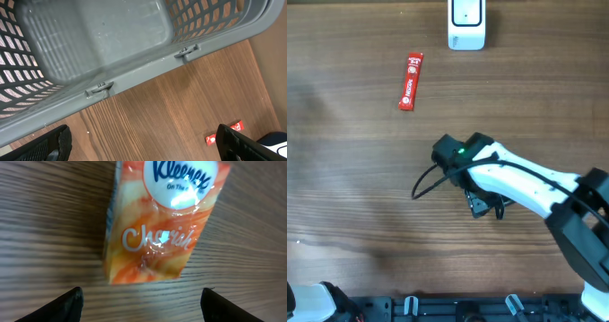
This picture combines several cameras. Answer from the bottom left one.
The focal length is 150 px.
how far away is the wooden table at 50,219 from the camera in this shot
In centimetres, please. Its depth is about 7.6cm.
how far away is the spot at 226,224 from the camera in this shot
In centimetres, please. Its depth is about 13.0cm.
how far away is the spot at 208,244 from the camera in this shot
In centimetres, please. Its depth is about 13.5cm.
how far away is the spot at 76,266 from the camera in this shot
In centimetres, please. Its depth is about 9.5cm.
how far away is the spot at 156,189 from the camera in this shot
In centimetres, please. Its depth is about 6.4cm.
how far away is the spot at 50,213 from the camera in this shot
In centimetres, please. Its depth is about 7.4cm.
